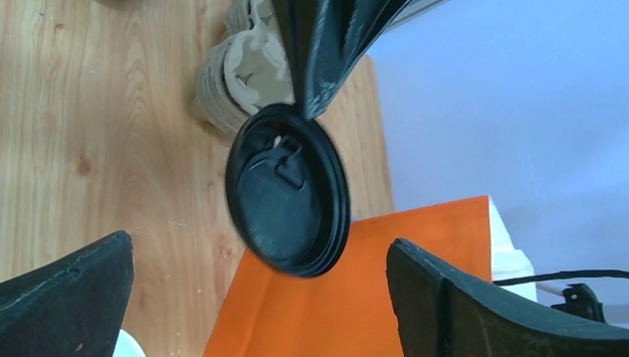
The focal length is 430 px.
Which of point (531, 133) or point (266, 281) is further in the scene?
point (531, 133)

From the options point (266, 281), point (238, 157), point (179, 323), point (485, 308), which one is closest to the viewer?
point (485, 308)

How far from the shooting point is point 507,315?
0.080m

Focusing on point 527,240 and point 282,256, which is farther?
point 527,240

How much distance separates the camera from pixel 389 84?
2.888ft

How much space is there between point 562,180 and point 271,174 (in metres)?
0.598

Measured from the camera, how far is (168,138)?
1.437 feet

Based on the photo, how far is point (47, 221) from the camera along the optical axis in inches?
12.62

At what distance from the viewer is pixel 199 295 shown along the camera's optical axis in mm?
421

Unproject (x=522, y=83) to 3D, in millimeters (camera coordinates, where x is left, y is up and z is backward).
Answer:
(-335, 152, -732)

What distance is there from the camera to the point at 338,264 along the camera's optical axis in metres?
0.385

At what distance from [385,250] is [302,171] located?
150 millimetres

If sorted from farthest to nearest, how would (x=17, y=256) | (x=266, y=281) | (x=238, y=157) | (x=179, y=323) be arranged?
(x=266, y=281) > (x=179, y=323) > (x=17, y=256) > (x=238, y=157)

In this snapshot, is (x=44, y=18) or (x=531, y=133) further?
(x=531, y=133)

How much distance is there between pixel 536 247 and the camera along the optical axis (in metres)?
0.683

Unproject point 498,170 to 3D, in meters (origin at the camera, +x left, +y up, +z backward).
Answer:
(-0.299, 0.012, -0.734)

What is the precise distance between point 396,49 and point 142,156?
625mm

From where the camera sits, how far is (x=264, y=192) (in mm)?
218

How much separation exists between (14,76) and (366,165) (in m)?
0.562

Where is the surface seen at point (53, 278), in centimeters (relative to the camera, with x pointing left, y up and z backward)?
(6.2, -2.4, -9.6)

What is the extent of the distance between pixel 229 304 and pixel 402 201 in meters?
0.472

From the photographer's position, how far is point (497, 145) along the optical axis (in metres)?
0.742

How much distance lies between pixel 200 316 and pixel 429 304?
35.6 centimetres
